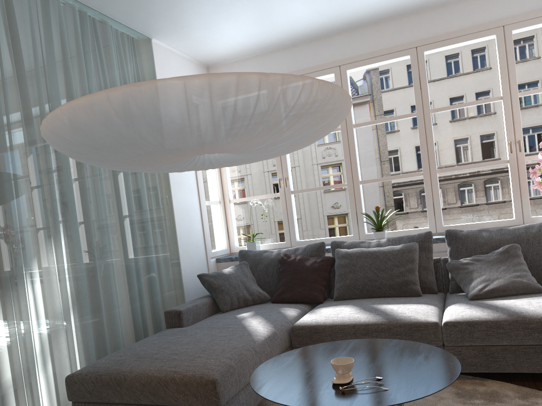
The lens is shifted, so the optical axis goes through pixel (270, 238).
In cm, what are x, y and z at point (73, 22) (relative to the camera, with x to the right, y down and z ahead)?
(-134, -146, 318)

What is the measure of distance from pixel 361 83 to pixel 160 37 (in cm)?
5827

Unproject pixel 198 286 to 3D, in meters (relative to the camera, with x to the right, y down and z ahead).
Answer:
(-0.67, 0.44, 4.31)

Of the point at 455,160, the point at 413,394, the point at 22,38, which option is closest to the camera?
the point at 413,394

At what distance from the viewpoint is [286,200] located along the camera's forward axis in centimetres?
467

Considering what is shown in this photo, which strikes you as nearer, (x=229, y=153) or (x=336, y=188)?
(x=229, y=153)

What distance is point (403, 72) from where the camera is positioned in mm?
56597

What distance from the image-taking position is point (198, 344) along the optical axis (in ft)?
9.06

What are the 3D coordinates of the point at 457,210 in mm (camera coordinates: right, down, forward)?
(21759, -3281, 54743)

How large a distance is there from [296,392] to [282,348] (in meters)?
1.29

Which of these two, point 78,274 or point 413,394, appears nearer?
point 413,394

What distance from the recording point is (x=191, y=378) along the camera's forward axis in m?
2.28

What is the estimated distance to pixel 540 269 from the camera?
322 centimetres

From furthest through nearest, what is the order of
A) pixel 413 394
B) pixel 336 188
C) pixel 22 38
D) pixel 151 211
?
pixel 336 188, pixel 151 211, pixel 22 38, pixel 413 394

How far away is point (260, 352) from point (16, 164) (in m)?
1.76

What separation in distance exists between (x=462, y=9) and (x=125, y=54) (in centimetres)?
282

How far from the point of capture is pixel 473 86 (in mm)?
52635

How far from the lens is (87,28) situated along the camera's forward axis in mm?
3300

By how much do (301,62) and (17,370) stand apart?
11.6 feet

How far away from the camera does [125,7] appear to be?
3.42m

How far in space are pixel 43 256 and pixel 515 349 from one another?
276 centimetres

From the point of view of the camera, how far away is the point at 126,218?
3.49m

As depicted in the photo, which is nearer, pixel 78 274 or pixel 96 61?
pixel 78 274
